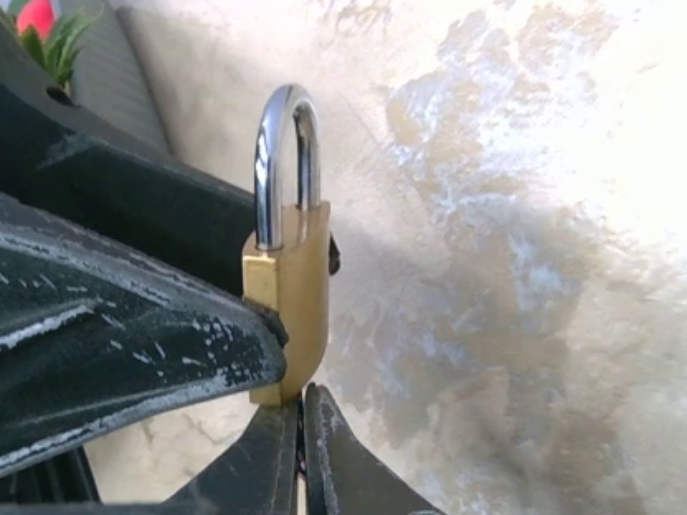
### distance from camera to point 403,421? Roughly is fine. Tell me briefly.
In this image, the depth of point 403,421 is roughly 193 mm.

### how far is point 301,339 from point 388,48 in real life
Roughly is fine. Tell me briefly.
Going straight from point 388,48 to point 301,339 covers 144 mm.

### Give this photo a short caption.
Brass padlock held by black gripper

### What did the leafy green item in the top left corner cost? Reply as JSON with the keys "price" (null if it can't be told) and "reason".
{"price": null, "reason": "The photo doesn't show what it cost."}

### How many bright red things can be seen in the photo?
One

